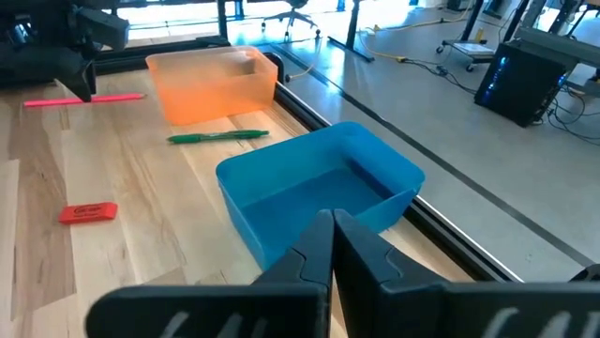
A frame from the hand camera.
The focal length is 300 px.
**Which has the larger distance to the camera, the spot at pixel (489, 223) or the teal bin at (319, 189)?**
the spot at pixel (489, 223)

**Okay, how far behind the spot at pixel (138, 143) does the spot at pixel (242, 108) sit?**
about 2.9 inches

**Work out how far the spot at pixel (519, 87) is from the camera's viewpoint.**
about 88.0 inches

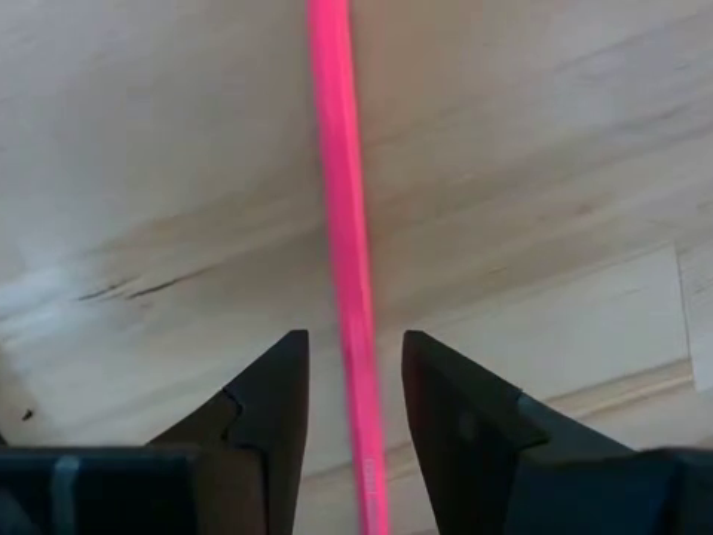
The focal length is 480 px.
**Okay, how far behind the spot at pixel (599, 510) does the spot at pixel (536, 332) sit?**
about 2.9 inches

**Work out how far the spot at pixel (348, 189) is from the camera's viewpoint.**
about 4.1 inches

